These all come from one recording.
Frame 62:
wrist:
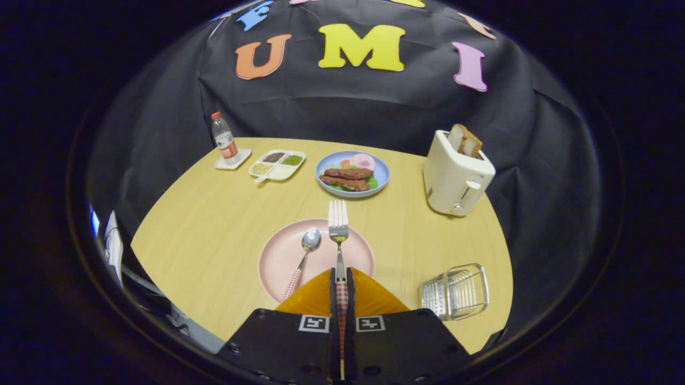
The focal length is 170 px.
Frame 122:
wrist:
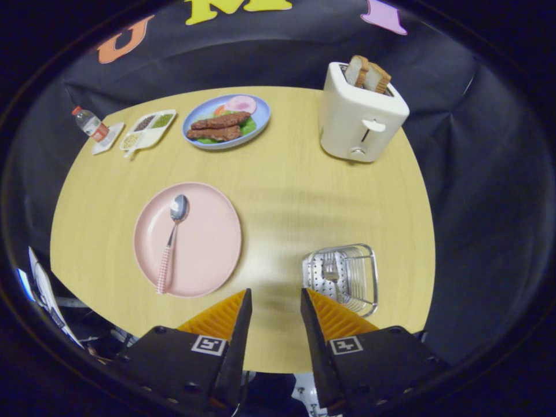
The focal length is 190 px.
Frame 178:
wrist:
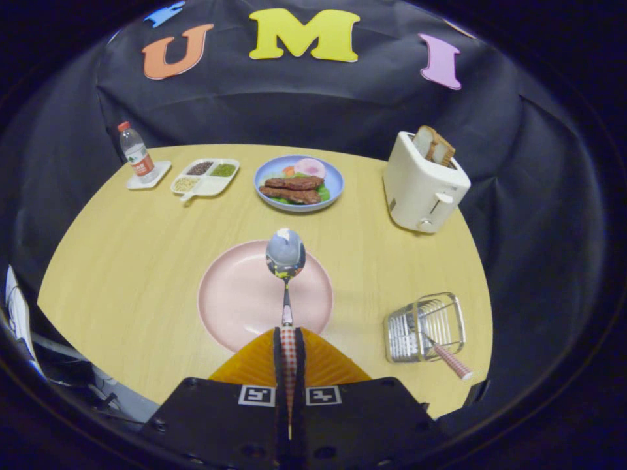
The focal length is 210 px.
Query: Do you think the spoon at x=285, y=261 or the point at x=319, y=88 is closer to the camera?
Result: The spoon at x=285, y=261
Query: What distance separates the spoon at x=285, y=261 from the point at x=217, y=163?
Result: 0.455 meters
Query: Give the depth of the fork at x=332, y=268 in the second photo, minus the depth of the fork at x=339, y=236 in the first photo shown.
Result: 0.103 meters
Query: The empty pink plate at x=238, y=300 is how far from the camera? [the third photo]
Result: 0.286 meters
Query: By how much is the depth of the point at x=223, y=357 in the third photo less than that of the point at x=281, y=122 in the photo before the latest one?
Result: 0.164 meters
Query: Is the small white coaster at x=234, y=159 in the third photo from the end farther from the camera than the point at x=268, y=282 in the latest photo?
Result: Yes
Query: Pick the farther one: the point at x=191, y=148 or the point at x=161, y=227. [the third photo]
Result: The point at x=191, y=148
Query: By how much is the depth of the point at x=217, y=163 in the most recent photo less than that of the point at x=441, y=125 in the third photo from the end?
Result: 0.101 meters
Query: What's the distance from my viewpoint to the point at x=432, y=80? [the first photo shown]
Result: 0.447 meters
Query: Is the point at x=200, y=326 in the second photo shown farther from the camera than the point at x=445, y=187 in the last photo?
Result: No
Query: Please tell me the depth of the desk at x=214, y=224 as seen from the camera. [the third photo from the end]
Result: 0.319 meters
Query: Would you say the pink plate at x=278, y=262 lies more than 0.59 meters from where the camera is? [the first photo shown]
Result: No
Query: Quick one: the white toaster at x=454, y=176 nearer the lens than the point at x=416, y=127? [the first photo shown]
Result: Yes
